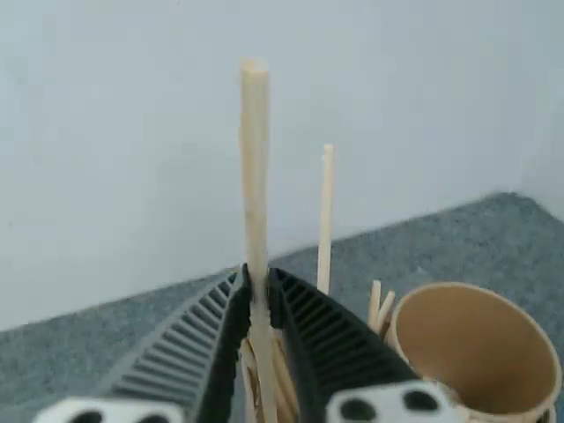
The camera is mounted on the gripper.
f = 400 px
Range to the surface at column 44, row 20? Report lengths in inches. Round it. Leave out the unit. 10
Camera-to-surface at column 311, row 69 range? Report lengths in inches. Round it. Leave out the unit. 15
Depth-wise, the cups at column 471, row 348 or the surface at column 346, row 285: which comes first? cups at column 471, row 348
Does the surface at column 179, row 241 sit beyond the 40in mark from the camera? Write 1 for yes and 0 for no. 0
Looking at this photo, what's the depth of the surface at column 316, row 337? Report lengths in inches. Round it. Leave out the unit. 4
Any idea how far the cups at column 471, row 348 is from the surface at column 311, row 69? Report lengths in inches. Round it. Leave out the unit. 11
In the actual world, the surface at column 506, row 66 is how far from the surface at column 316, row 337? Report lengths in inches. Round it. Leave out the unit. 21
